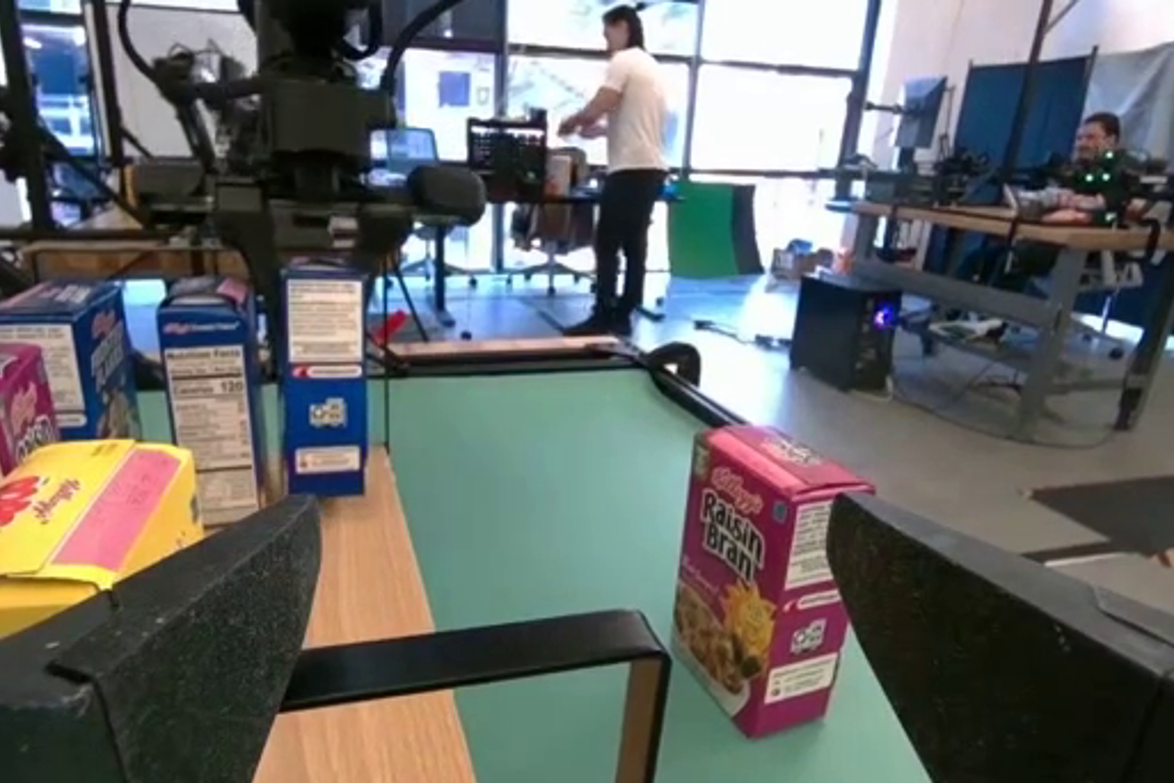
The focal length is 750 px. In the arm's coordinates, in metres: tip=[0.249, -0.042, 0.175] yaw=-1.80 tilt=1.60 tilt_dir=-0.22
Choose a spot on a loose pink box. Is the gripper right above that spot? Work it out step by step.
Loose pink box: pixel (767, 575)
Spot straight below the gripper: (585, 623)
Gap right in the image ≈ 0.096 m
Gap up in the image ≈ 0.174 m
Image right, in the arm's axes = (cos(yaw), sin(yaw)) = (cos(-1.80), sin(-1.80)) = (-0.227, -0.974)
Image up, in the arm's axes = (-sin(yaw), cos(yaw)) = (0.974, -0.227)
Move = gap right × image right + gap up × image up = 0.096 × (-0.227, -0.974) + 0.174 × (0.974, -0.227) = (0.148, -0.133) m
Target = tip + move = (0.249, -0.042) + (0.148, -0.133) = (0.397, -0.175) m
Distance to move = √(0.148² + (-0.133)²) = 0.199 m
Lined up (within 0.02 m)? 0.199 ≥ 0.02, so no
